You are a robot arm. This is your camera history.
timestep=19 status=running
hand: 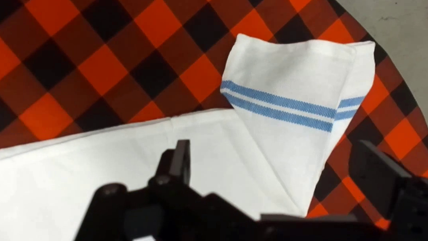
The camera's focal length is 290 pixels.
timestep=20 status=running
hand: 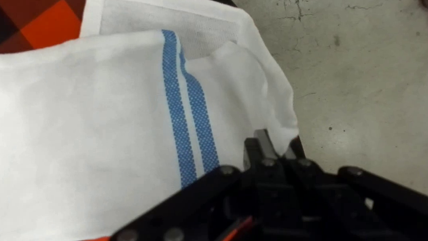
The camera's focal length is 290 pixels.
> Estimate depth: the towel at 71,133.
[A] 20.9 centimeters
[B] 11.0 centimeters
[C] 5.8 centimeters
[A] 20.9 centimeters
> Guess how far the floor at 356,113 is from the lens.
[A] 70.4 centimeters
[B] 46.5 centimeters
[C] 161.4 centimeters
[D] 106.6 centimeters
[D] 106.6 centimeters
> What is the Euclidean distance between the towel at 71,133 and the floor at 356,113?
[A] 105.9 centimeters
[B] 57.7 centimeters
[A] 105.9 centimeters
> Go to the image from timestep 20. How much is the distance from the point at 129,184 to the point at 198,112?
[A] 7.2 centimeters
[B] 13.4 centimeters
[A] 7.2 centimeters
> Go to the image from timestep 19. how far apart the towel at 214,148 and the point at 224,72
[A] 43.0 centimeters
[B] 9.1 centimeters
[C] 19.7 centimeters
[B] 9.1 centimeters
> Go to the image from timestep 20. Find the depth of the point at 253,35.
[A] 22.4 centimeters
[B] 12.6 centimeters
[A] 22.4 centimeters
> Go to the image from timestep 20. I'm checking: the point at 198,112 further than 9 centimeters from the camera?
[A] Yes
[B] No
[A] Yes
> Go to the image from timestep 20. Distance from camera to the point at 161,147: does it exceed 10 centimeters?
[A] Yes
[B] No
[A] Yes
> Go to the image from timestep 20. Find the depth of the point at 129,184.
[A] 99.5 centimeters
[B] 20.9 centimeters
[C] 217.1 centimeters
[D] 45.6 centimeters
[B] 20.9 centimeters
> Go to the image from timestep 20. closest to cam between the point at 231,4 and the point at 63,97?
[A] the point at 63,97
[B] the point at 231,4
[A] the point at 63,97
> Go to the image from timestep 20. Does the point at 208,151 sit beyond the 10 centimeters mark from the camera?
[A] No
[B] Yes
[B] Yes
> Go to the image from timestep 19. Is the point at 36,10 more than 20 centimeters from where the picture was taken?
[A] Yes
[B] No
[A] Yes
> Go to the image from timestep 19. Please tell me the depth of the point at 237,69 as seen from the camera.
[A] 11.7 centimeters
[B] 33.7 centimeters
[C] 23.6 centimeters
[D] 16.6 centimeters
[B] 33.7 centimeters
